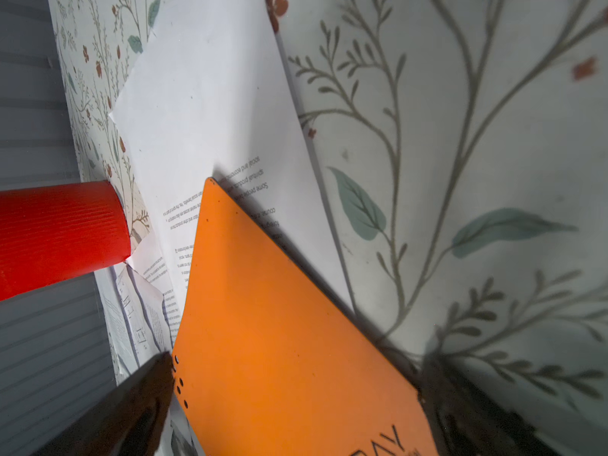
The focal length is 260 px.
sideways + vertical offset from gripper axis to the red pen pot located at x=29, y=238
Move the gripper 0.266 m to the left and 0.040 m down.
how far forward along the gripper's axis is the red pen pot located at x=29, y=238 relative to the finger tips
Looks like 0.162 m.
